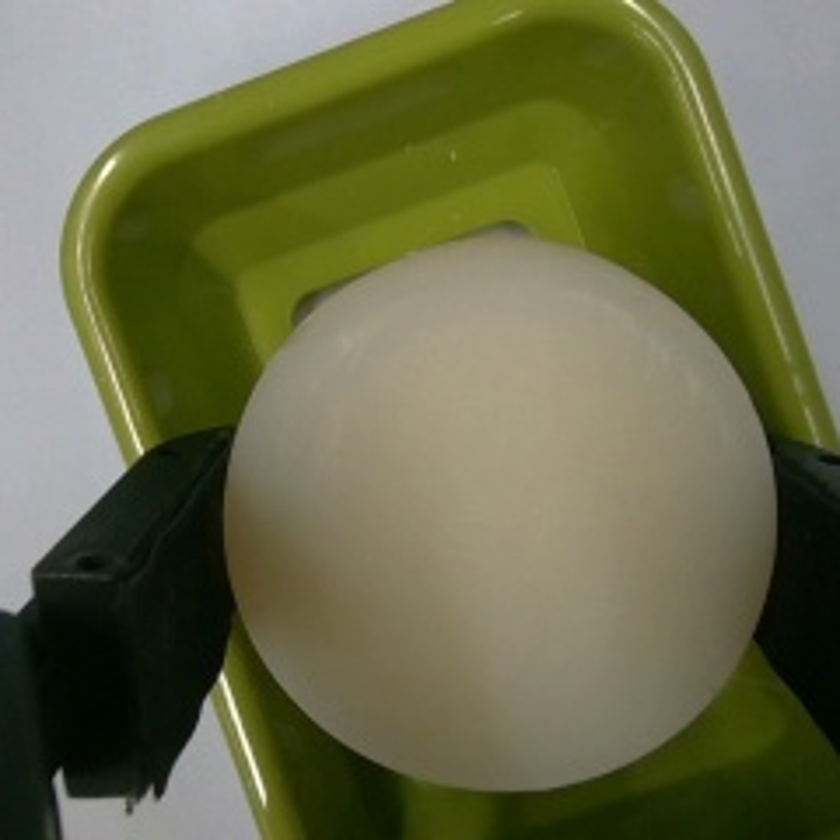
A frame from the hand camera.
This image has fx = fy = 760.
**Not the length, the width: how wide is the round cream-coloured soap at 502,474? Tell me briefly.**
Just about 5.5 centimeters.

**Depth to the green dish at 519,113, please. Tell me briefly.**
The depth is 11.9 centimeters.

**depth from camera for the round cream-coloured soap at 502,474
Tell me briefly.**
6.9 centimeters from the camera.

